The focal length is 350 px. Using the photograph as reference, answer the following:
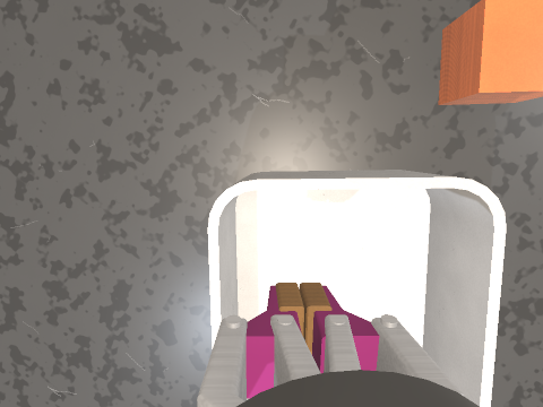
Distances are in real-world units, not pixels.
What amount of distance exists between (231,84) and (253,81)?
1.3 cm

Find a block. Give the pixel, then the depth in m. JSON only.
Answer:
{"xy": [510, 51], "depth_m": 0.149}

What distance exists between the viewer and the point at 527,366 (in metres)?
0.209

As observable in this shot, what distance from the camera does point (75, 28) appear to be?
186 mm

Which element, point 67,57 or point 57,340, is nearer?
point 67,57

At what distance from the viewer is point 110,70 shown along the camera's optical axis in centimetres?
18.9

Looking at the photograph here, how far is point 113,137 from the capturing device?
19.5 centimetres

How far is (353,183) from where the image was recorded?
0.136 m

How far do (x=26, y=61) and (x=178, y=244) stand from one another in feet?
0.447

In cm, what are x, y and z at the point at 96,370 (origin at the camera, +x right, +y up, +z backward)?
(-11.3, -10.8, -21.6)

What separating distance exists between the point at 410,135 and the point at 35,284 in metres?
0.241

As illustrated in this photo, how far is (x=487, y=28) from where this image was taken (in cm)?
14.8

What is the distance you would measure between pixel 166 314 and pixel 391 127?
171mm

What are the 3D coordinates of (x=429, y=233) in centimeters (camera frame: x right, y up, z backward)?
(8.6, -1.6, -19.5)

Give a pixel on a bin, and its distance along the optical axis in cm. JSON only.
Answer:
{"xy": [370, 256], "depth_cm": 19.8}

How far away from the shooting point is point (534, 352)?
0.207 m

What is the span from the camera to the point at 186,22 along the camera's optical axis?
185 millimetres
